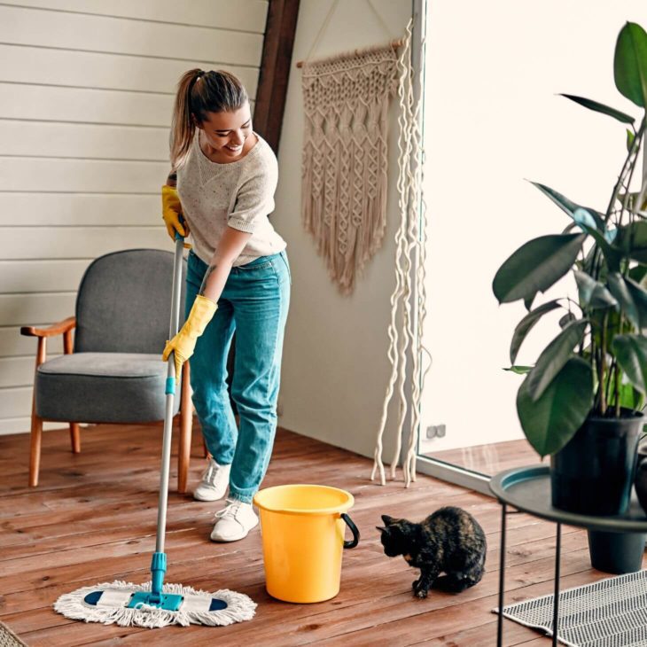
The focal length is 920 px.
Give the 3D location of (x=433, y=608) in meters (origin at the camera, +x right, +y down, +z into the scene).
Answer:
(0.26, 0.67, 2.18)

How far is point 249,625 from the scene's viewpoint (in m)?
2.07

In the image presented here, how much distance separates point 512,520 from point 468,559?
659 millimetres

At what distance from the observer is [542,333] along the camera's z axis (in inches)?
117

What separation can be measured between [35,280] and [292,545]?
2.03 meters

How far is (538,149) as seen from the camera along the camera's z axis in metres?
2.92

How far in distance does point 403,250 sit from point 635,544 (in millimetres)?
1371

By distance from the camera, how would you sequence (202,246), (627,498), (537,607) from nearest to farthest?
1. (627,498)
2. (537,607)
3. (202,246)

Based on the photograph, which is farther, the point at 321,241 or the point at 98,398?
the point at 321,241

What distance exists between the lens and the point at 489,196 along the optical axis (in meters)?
3.16

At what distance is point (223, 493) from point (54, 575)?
0.78 m

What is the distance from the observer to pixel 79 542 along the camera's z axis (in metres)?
2.60

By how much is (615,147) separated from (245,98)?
3.66 ft

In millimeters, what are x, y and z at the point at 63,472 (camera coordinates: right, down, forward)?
(-933, 536, 3316)

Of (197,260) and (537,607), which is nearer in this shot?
(537,607)

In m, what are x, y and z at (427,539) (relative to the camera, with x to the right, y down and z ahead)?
(0.25, 0.52, 2.21)

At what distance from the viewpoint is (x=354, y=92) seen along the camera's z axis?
3.54 meters

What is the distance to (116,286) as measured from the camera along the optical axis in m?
3.55

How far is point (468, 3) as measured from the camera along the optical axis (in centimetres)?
321

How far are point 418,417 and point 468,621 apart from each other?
1232 millimetres

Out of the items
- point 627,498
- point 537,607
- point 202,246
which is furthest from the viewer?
point 202,246

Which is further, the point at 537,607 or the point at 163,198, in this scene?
the point at 163,198

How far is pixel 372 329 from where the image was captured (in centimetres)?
354
